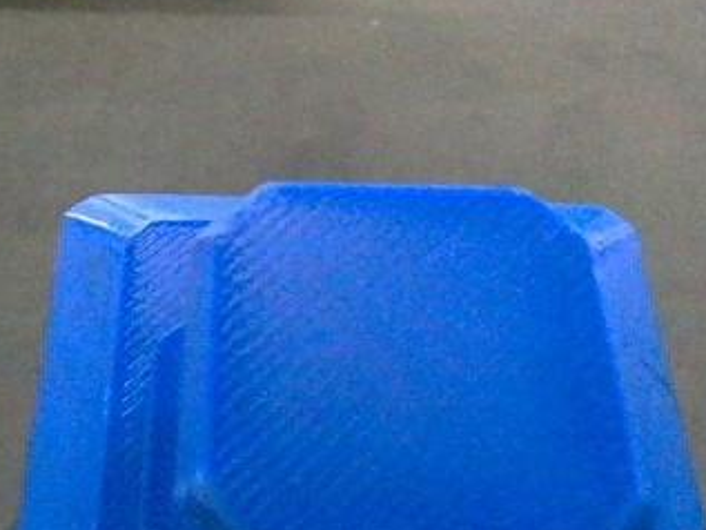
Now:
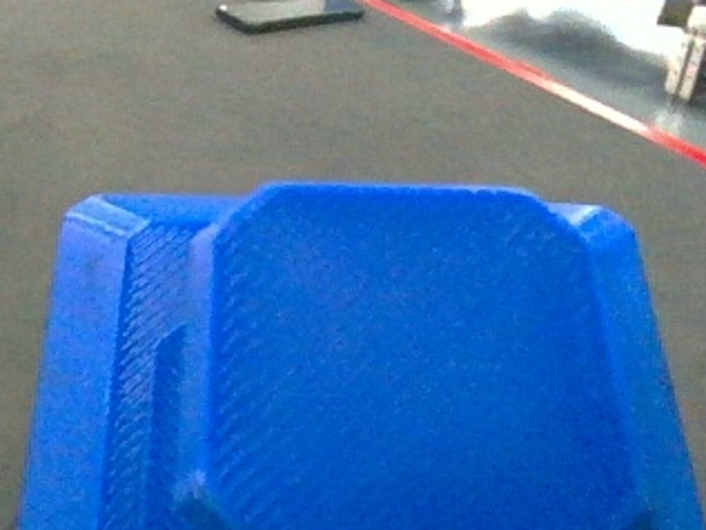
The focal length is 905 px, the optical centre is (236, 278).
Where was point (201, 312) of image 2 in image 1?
moved
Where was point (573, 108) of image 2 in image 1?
out of view
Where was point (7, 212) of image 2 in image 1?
[581, 188]
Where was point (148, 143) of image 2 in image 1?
out of view
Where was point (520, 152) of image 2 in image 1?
out of view
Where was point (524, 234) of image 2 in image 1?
on the gripper
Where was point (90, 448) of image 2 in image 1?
moved
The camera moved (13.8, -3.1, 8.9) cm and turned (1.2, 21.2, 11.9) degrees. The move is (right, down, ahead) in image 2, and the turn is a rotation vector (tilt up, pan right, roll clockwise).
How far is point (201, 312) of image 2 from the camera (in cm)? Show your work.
In image 1: it moved, so can't triangulate
Depth by eye ≈ 6.4 cm
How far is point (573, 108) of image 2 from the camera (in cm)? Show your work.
In image 1: out of view, so can't triangulate
Depth by eye ≈ 84.6 cm
